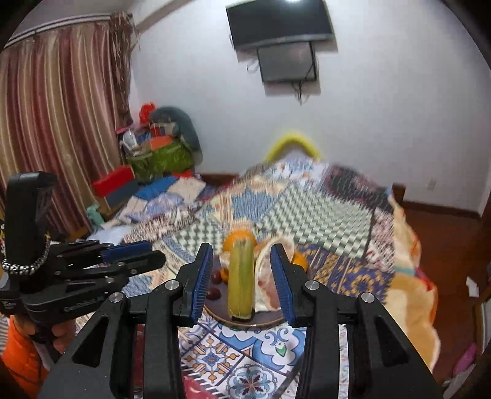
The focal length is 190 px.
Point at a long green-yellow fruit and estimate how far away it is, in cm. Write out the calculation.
Location: (240, 285)
Endpoints: (228, 278), (254, 278)
Apparent span = 254 - 228 = 26 px
True span ≈ 3.5 cm
Depth = focal length · true span / apparent span = 190 · 3.5 / 26 = 25.6 cm
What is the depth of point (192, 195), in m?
1.025
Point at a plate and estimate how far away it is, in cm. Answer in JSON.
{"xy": [263, 319], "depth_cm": 23.0}
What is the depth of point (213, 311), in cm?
25.2
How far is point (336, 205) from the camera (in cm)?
46.7
